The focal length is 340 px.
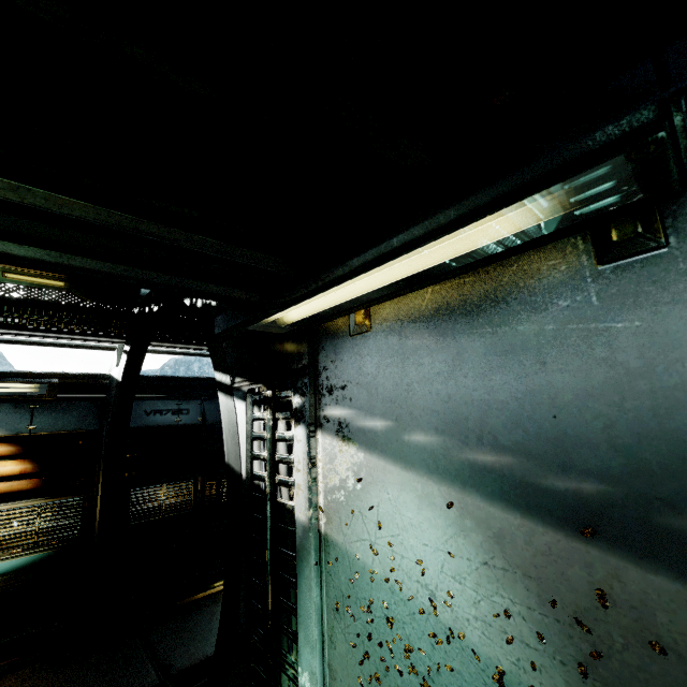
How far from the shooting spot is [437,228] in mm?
938

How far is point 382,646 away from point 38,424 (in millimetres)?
7816

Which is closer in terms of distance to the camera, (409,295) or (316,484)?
(409,295)

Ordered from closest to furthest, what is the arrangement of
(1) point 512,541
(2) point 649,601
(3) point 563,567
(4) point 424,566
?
1. (2) point 649,601
2. (3) point 563,567
3. (1) point 512,541
4. (4) point 424,566

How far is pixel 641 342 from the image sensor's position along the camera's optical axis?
0.85 meters

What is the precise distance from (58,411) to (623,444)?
8535mm

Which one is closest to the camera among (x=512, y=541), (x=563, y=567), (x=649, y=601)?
(x=649, y=601)

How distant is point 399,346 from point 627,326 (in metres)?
0.74

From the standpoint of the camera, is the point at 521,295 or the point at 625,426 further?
the point at 521,295

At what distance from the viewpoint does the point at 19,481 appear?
6215 mm

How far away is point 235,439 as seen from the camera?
2.41m

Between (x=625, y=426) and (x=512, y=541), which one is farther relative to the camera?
(x=512, y=541)

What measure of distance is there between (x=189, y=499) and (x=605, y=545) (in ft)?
29.1

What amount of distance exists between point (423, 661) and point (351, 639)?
39 centimetres

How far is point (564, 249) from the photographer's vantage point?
1.00 metres

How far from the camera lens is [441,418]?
125cm

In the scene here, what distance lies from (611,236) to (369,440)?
43.4 inches

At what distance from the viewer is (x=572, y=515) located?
36.5 inches

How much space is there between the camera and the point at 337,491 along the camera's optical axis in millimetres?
1631

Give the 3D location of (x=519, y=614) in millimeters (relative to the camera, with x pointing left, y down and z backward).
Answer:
(-512, 791, -1002)

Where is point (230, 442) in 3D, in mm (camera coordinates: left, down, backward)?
(819, 718, -2484)

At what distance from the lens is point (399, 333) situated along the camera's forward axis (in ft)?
4.71

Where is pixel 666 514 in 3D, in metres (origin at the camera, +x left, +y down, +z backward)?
(-0.74, 0.40, -0.79)
